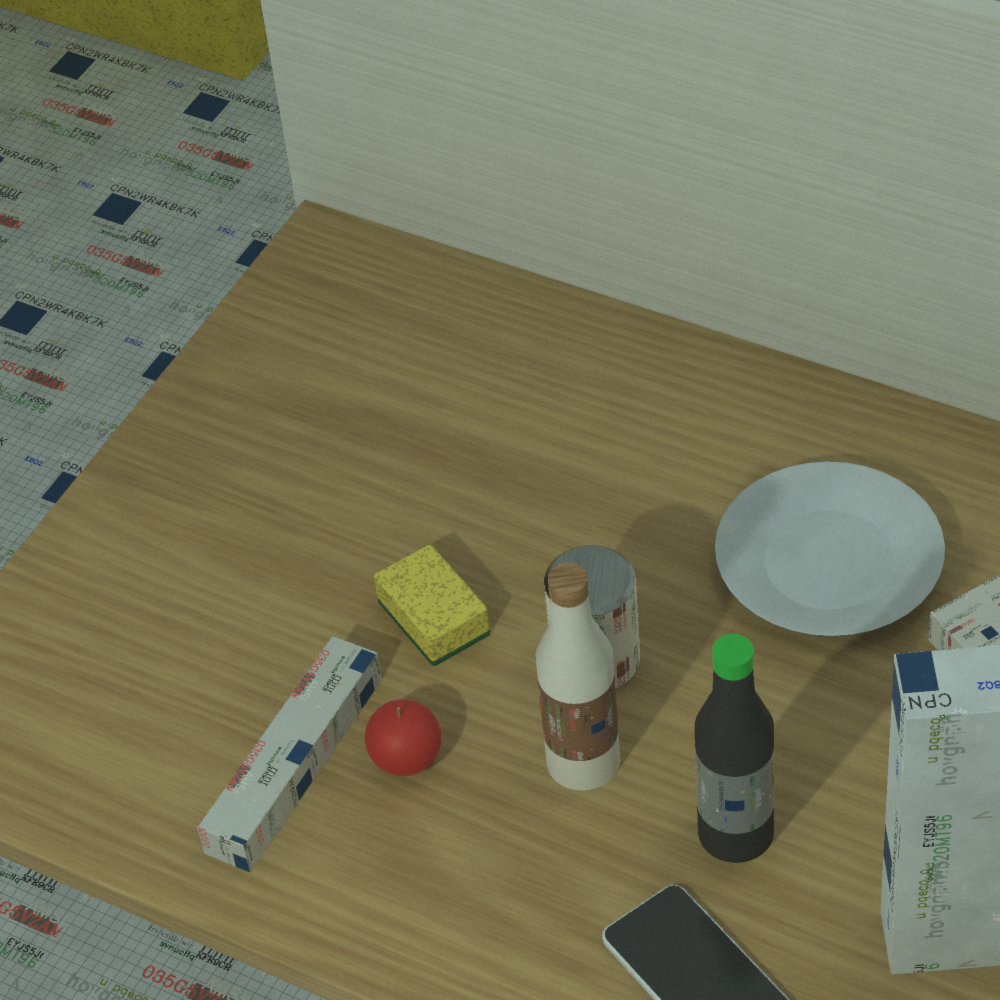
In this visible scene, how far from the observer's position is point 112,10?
4.014m

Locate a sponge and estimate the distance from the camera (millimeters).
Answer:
(432, 605), 2322 millimeters

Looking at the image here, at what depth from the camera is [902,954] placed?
6.815ft

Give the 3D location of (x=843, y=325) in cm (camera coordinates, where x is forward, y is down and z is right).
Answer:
(247.4, -15.5, 30.6)

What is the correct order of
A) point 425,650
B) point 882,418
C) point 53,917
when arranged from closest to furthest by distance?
point 425,650
point 882,418
point 53,917

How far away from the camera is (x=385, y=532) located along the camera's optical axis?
2.429 m

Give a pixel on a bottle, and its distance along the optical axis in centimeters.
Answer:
(734,758), 207.2 centimeters

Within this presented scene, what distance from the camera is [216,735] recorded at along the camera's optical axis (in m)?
2.295

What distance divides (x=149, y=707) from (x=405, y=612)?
0.748 ft

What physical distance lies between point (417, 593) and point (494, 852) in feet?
0.819

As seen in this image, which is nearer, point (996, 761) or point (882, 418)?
point (996, 761)

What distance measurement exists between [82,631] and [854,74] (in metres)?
0.801

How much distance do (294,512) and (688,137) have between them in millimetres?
476

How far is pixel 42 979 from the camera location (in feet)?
9.872

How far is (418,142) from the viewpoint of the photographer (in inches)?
101.55

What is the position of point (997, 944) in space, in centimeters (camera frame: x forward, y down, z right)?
(207.3, 33.2, 37.1)

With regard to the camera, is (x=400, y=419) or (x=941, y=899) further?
(x=400, y=419)

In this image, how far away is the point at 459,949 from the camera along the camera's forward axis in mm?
2141

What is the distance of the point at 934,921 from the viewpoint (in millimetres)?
2045
